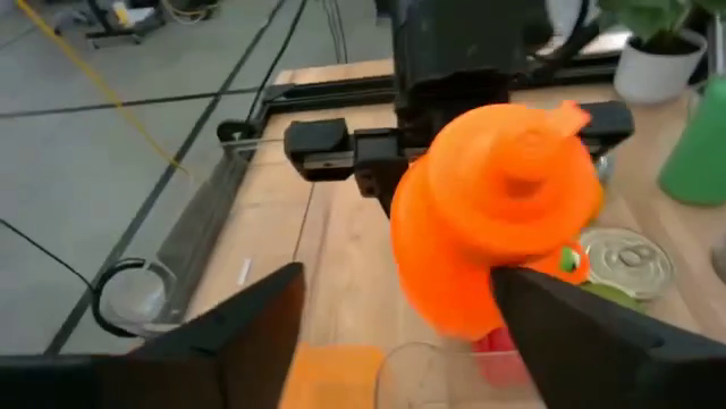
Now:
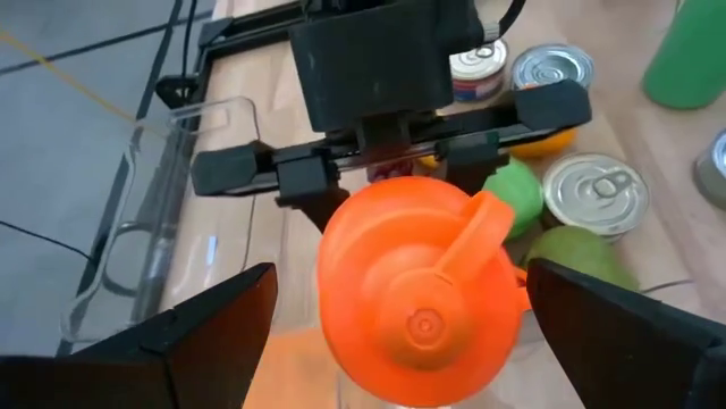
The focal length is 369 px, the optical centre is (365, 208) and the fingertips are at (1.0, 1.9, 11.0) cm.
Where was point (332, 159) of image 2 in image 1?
[403, 147]
